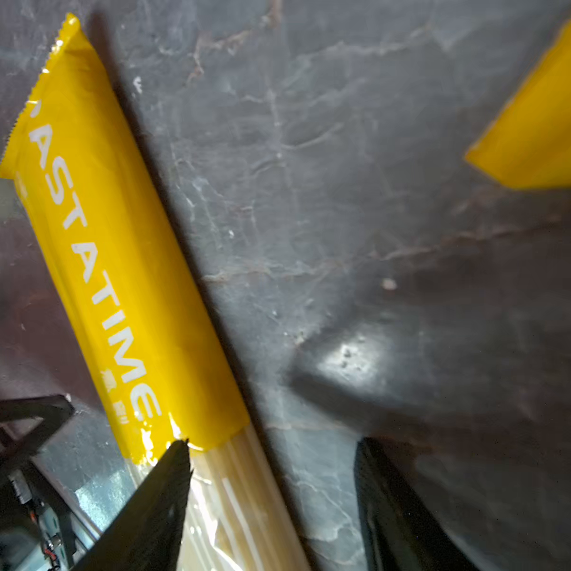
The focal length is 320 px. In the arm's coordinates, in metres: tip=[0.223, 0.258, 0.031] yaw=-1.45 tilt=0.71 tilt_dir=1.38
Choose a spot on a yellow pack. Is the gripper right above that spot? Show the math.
Yellow pack: at (160, 371)
Going straight down, the gripper lands at: (298, 425)
Offset right in the image ≈ -0.040 m
Offset up in the image ≈ 0.015 m
Image right, in the arm's axes = (cos(yaw), sin(yaw)) = (cos(-1.45), sin(-1.45)) = (0.121, -0.993)
Image up, in the arm's axes = (-sin(yaw), cos(yaw)) = (0.993, 0.121)
Move = offset right × image right + offset up × image up = -0.040 × (0.121, -0.993) + 0.015 × (0.993, 0.121) = (0.010, 0.042) m
Target = tip + move = (0.223, 0.258) + (0.010, 0.042) = (0.233, 0.300) m
Distance to move = √(0.010² + 0.042²) = 0.043 m
Lined up (within 0.02 m)? 0.043 ≥ 0.02, so no
